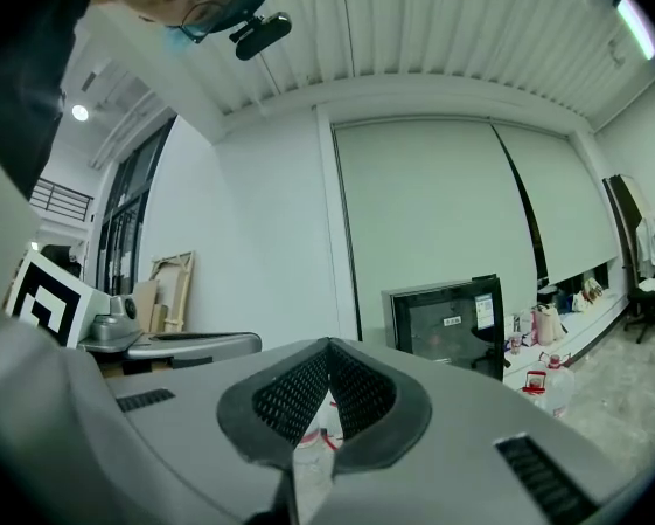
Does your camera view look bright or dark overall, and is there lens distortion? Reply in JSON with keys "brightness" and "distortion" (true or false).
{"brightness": "bright", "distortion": true}

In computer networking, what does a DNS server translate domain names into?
IP addresses

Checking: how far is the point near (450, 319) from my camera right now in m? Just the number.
0.49

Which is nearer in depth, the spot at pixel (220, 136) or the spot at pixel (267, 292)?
spot at pixel (267, 292)

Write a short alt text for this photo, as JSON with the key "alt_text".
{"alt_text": "Wide-angle view past a dark gripper into a bright white room with large window blinds"}

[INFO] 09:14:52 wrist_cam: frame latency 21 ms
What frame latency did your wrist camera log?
The wrist camera logged a frame latency of 21 ms.

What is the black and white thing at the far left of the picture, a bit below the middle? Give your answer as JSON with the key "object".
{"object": "a panel with a black and white square marker pattern"}

